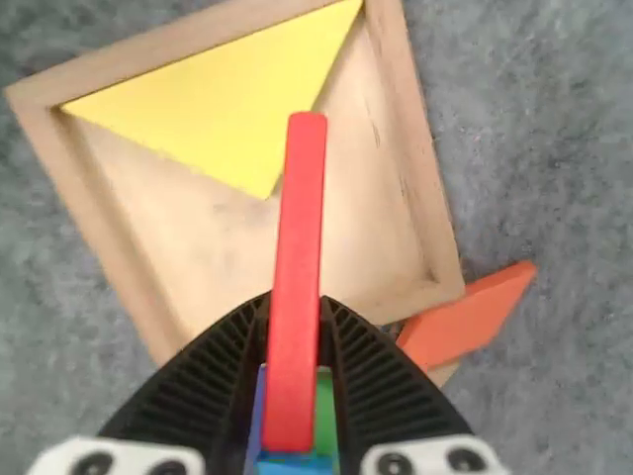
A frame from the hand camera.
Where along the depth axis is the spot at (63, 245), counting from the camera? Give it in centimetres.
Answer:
The camera is 16.8 centimetres from the spot at (63, 245).
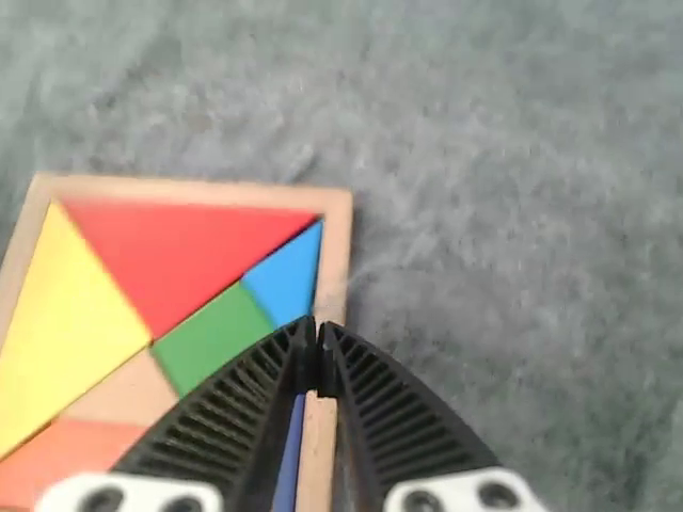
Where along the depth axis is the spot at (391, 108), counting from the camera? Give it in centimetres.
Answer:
The camera is 19.5 centimetres from the spot at (391, 108).
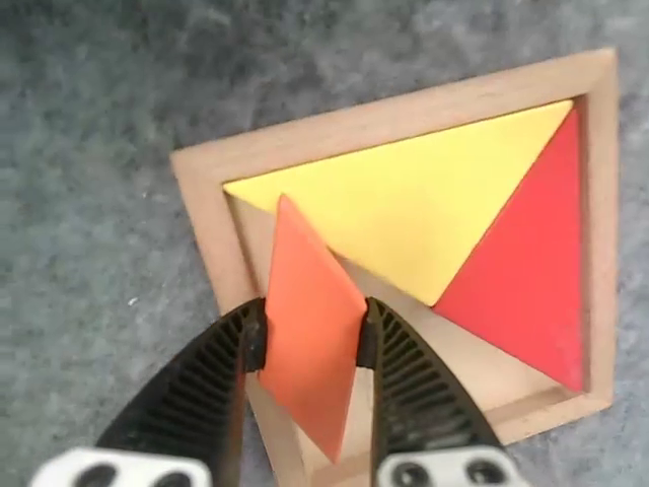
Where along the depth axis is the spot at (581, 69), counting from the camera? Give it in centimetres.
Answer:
The camera is 12.8 centimetres from the spot at (581, 69).
